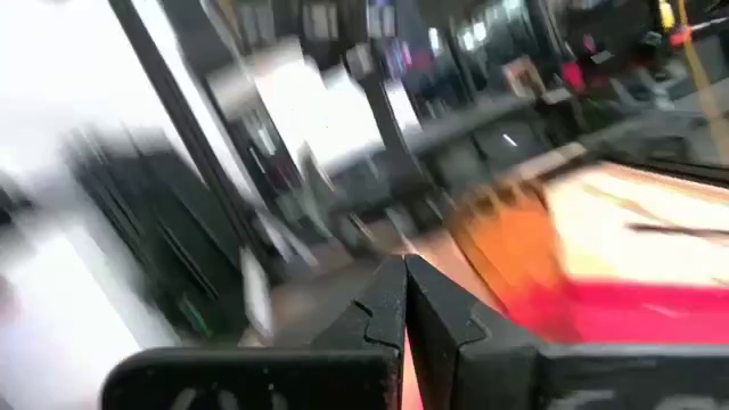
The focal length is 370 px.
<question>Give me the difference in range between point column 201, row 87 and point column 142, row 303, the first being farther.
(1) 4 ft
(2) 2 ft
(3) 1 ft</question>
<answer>2</answer>
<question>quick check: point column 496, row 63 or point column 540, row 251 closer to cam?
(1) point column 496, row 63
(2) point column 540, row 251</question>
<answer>2</answer>
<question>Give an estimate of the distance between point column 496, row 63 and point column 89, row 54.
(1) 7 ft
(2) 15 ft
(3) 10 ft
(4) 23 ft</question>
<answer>3</answer>
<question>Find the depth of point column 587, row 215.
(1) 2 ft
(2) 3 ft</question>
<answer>1</answer>
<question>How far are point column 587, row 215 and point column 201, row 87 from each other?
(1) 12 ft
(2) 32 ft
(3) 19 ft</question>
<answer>1</answer>
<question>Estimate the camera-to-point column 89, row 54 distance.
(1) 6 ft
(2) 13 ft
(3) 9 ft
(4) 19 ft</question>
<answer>3</answer>
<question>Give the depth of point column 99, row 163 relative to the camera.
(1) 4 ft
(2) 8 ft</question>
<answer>2</answer>
